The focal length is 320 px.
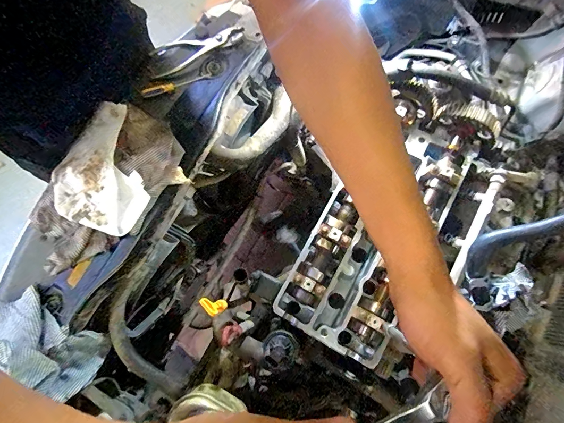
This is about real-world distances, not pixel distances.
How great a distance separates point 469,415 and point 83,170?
0.582 meters

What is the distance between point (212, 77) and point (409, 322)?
0.554 meters

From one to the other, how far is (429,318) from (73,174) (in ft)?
1.842

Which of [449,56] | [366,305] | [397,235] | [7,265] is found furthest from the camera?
[449,56]

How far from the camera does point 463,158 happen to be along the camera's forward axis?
57.4cm

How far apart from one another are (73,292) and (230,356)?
1.145 feet

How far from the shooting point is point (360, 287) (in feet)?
1.789

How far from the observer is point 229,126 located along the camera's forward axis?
0.683 meters

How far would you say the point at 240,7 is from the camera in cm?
66.6

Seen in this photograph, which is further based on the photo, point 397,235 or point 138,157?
point 138,157

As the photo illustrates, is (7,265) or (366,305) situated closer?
(366,305)

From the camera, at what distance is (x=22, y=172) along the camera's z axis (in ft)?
2.263

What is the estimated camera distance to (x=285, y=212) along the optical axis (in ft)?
3.581

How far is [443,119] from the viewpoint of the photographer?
1.901 ft

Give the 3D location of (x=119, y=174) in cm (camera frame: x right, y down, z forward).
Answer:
(-25.9, -5.9, 52.9)

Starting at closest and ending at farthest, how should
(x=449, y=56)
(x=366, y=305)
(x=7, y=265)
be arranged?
(x=366, y=305)
(x=7, y=265)
(x=449, y=56)

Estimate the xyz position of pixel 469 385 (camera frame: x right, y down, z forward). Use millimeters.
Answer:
(115, 107, 195)

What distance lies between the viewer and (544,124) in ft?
2.038

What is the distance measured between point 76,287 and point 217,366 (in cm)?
34.4

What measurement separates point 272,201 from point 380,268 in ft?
1.982

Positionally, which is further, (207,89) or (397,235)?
(207,89)

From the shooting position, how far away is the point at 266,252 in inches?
42.42

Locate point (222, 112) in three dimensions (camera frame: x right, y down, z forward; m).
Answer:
(-0.105, -0.179, 0.591)
